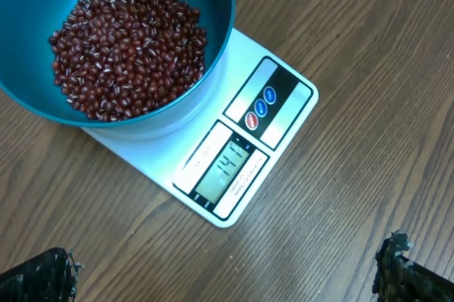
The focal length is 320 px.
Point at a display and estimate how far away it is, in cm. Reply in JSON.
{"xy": [221, 173], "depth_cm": 26.9}
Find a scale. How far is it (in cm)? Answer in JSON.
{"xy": [208, 149], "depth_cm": 27.0}
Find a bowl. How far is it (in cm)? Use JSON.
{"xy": [24, 4], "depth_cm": 23.2}
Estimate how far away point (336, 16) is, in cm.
31.9
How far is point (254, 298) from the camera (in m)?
0.268
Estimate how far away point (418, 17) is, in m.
0.322
